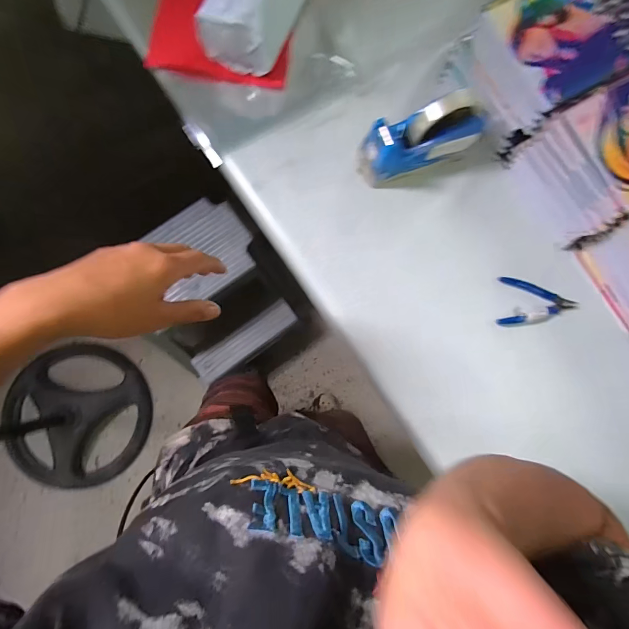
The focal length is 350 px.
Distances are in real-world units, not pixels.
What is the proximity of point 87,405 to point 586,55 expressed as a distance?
58.26 inches

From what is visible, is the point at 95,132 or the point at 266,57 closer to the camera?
the point at 266,57

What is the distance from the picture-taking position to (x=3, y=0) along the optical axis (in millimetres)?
648

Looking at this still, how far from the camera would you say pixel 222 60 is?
52.7 centimetres

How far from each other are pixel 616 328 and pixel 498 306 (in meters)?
0.184

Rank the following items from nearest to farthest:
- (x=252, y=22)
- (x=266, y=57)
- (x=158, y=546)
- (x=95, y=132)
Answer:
1. (x=158, y=546)
2. (x=252, y=22)
3. (x=266, y=57)
4. (x=95, y=132)

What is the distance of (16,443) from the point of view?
1.168m

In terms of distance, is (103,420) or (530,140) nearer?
(530,140)

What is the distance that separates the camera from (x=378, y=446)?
123.1 centimetres

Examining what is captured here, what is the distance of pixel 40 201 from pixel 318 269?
2.699 ft

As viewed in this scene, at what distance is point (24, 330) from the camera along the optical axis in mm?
221

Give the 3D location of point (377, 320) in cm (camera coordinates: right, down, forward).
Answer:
(9.1, 0.8, 51.0)

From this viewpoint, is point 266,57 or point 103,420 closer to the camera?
point 266,57

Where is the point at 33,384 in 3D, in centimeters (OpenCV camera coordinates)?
(-97.7, 24.4, 122.6)

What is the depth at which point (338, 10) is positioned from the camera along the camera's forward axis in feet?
1.710

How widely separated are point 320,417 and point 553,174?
19.81 inches

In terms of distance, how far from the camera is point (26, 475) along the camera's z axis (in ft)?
3.931

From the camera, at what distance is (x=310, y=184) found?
52.6 centimetres

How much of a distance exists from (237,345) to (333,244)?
702mm

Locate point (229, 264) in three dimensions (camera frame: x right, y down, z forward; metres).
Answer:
(-0.222, -0.131, 0.925)

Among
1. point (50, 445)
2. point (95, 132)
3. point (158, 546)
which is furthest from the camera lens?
point (50, 445)

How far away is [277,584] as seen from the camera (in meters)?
0.171

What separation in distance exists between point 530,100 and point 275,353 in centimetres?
101.1
